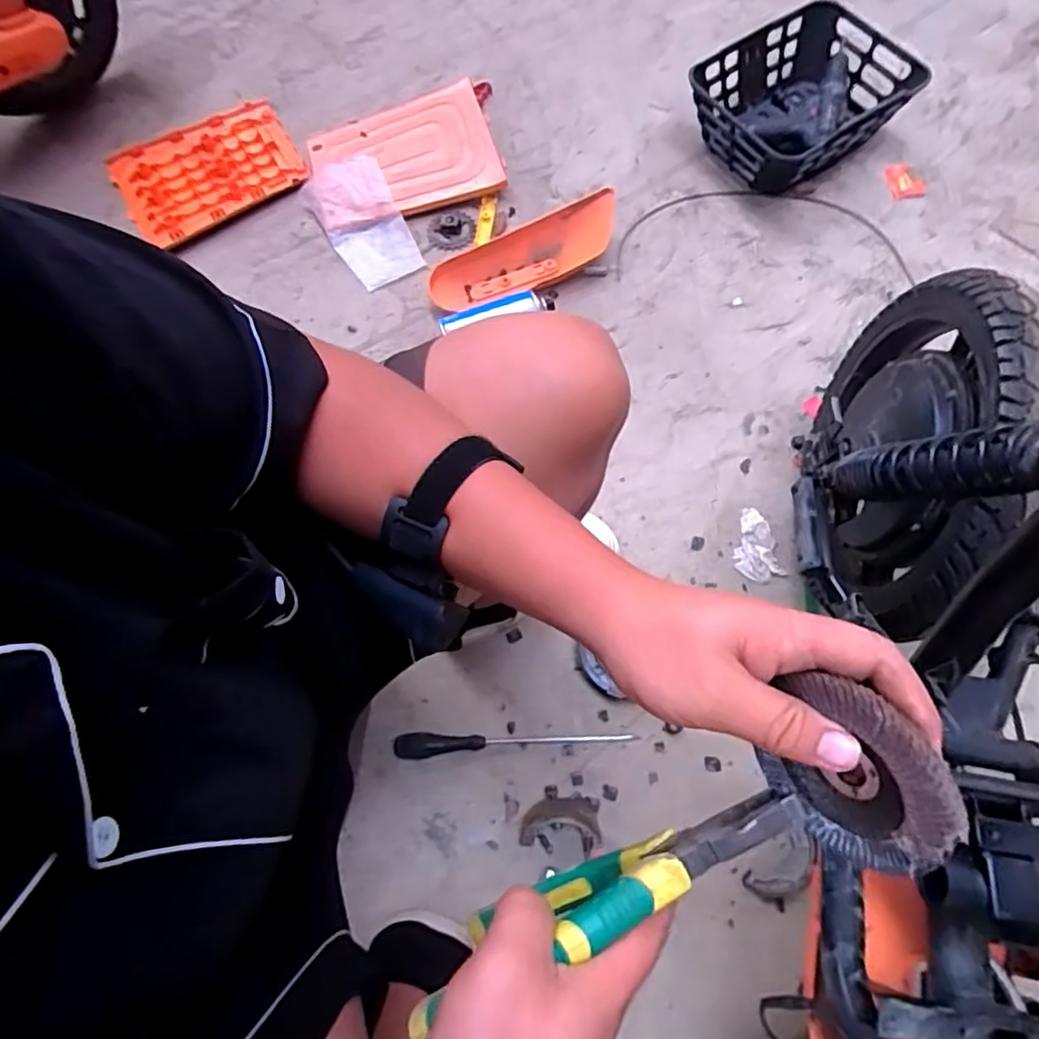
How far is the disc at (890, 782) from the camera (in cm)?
26.6
